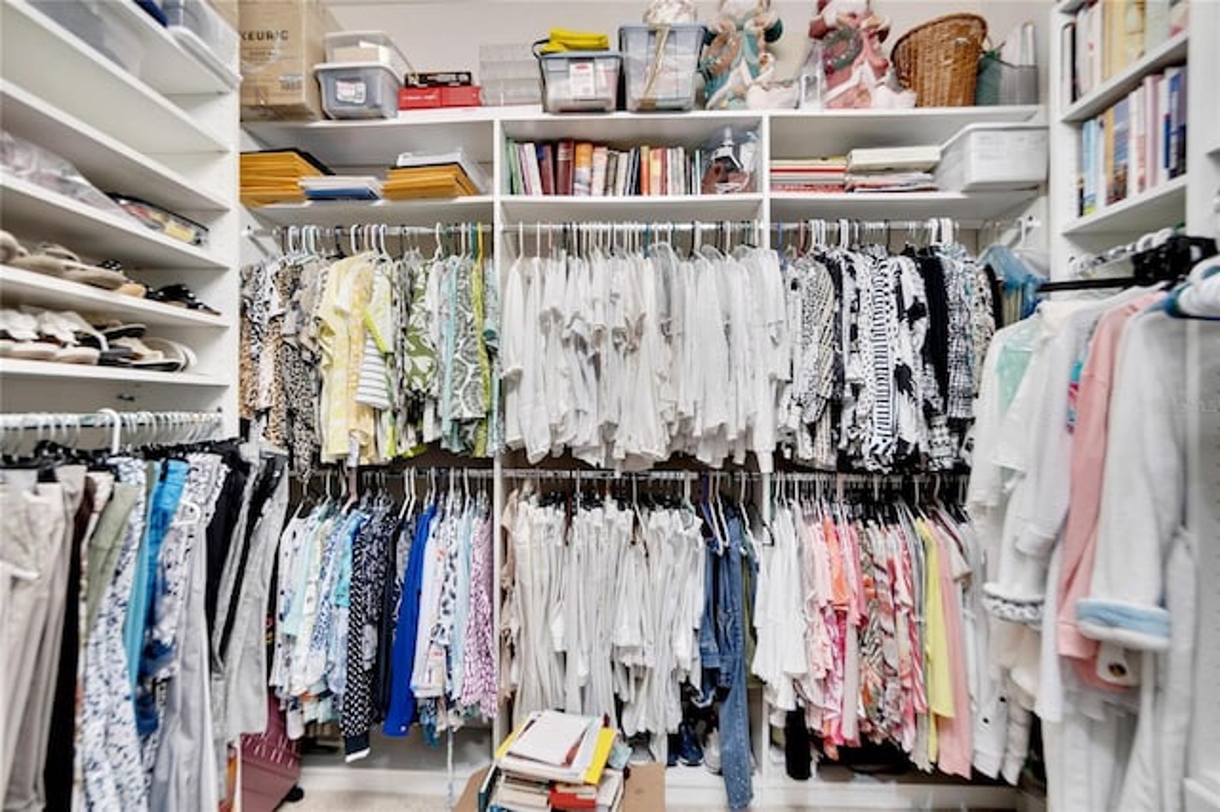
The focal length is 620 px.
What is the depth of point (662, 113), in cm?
187.2
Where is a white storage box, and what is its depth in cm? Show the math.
Position in the image: (994, 157)
Endpoints: (936, 166), (1047, 147)
Apparent size = √((1047 − 936)² + (166 − 147)²) = 113 px
Physical size ≈ 32.3 cm
Distance = focal length × physical size / apparent size = 620 × 32.3 / 113 = 177.2 cm
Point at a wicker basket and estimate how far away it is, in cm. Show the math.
Position in the image: (942, 60)
Endpoints: (915, 105), (973, 14)
Apparent size = √((973 − 915)² + (105 − 14)²) = 108 px
Physical size ≈ 32.4 cm
Distance = focal length × physical size / apparent size = 620 × 32.4 / 108 = 186.0 cm
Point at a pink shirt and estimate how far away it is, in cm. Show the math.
Position in the image: (1089, 483)
Endpoints: (1077, 673), (1116, 307)
Apparent size = √((1116 − 1077)² + (673 − 307)²) = 368 px
Physical size ≈ 70.5 cm
Distance = focal length × physical size / apparent size = 620 × 70.5 / 368 = 118.8 cm
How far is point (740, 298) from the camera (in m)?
1.73
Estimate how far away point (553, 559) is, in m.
1.81
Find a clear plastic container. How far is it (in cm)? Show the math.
Position in the image: (366, 50)
Endpoints: (326, 40), (410, 63)
Apparent size = √((410 − 326)² + (63 − 40)²) = 87 px
Physical size ≈ 26.4 cm
Distance = focal length × physical size / apparent size = 620 × 26.4 / 87 = 188.1 cm
